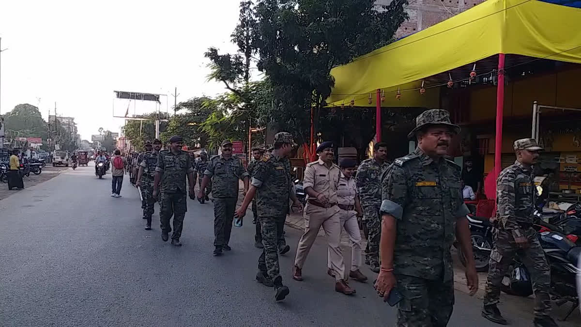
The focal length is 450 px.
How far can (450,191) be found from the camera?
2.92 m

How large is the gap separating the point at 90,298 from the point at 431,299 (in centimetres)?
372

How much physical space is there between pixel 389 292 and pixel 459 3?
22399 millimetres

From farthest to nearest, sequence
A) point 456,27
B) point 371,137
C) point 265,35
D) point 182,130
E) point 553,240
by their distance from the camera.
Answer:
1. point 182,130
2. point 371,137
3. point 265,35
4. point 456,27
5. point 553,240

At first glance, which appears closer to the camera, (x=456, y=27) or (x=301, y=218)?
(x=456, y=27)

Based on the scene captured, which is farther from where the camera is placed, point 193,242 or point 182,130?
point 182,130

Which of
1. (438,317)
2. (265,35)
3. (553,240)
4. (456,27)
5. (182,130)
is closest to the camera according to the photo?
(438,317)

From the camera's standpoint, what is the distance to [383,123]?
13984 mm

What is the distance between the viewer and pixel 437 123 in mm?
2850

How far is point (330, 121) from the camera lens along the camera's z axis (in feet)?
42.7

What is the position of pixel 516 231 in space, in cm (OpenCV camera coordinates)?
(219, 66, 439)

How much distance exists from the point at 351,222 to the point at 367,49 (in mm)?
5700

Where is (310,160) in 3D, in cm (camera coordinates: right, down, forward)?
(53, -8, 1206)

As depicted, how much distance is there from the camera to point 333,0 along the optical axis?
10.2 m

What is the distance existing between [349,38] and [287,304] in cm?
760

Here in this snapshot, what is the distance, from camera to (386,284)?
2.80 metres

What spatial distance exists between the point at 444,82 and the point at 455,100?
2.01m

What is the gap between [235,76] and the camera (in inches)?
559

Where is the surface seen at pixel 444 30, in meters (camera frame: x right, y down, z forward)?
(2.52, -2.17, 7.41)

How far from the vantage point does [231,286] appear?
18.1 feet

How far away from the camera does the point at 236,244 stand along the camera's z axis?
807cm

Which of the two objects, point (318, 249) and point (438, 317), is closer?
point (438, 317)

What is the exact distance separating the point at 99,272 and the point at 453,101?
10.5 metres
